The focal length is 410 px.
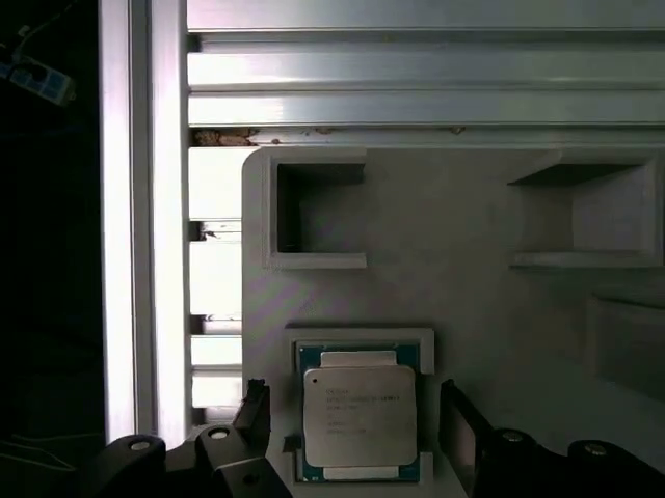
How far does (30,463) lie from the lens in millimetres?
1022

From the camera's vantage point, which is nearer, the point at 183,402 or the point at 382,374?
the point at 382,374

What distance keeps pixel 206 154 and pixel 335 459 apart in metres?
0.133

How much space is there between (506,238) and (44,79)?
119.5 centimetres

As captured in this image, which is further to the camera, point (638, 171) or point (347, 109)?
point (347, 109)

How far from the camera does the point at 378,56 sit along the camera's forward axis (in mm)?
174

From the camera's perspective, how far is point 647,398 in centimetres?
16.8

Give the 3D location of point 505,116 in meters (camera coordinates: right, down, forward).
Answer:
(0.074, -0.060, 0.174)

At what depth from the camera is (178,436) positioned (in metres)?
0.177

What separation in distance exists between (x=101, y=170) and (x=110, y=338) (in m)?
0.072

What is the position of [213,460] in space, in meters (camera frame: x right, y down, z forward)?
(-0.027, 0.046, 0.093)

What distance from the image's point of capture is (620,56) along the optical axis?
0.567 feet

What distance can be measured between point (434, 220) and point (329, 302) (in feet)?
0.177

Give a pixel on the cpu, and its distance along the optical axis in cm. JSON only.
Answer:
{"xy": [361, 420], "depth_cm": 15.3}

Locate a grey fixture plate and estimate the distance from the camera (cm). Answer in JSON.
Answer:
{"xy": [468, 311], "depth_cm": 16.7}

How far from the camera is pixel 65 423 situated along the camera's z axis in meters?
1.013

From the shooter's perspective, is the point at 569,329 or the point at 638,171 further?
the point at 569,329

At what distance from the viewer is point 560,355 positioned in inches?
6.57

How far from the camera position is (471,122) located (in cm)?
17.4
